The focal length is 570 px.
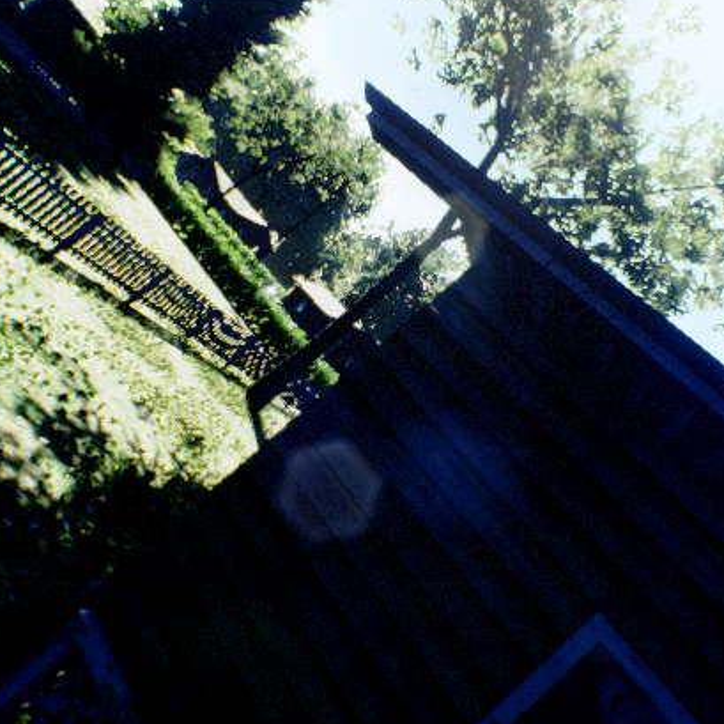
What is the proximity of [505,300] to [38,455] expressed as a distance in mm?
5701

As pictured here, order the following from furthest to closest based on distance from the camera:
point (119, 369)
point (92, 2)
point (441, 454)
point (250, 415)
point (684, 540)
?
point (92, 2) → point (250, 415) → point (119, 369) → point (441, 454) → point (684, 540)

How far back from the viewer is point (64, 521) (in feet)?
20.6

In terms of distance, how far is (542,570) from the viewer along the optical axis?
3195 mm

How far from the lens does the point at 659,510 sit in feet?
10.2

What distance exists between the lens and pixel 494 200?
2.63 meters

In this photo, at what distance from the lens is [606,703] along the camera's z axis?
1108cm

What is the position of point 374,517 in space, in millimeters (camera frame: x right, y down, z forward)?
(87, 965, 3570)

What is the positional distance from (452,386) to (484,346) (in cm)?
35

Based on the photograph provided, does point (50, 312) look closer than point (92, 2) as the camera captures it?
Yes

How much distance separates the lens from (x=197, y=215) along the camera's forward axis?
3908 centimetres

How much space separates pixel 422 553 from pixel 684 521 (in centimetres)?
149

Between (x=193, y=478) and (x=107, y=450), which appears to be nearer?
(x=107, y=450)

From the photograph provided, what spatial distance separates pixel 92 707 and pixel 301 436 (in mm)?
2114

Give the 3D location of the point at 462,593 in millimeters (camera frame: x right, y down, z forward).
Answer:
(589, 1330, 3279)

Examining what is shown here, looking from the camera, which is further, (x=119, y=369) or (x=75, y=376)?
(x=119, y=369)

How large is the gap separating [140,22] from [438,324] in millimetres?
36265

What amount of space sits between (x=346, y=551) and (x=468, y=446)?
0.99 metres

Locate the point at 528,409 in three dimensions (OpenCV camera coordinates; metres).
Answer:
(1.05, 0.30, 3.52)

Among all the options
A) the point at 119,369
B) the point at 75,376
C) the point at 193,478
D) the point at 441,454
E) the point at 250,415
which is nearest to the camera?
the point at 441,454

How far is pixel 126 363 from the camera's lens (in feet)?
37.6

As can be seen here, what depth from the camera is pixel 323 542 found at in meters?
3.61

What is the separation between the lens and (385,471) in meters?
3.65
